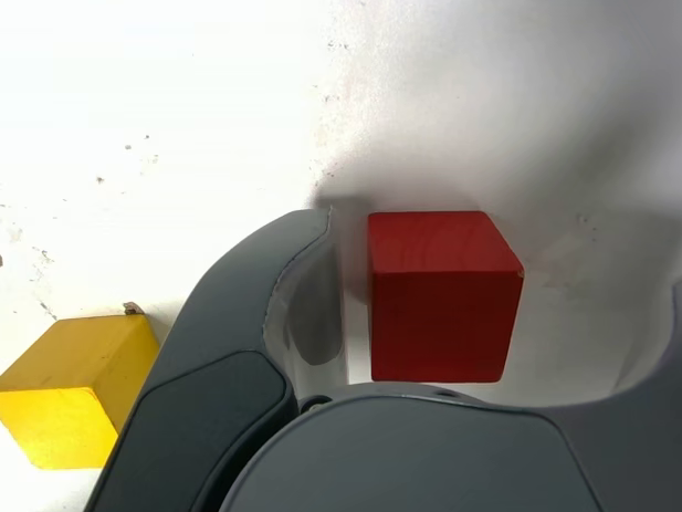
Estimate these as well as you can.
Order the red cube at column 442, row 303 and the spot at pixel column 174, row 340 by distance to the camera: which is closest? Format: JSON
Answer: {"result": "spot at pixel column 174, row 340"}
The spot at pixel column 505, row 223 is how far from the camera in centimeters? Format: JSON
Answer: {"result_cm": 15.0}
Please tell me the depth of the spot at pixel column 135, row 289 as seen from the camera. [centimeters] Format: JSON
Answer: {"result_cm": 16.7}
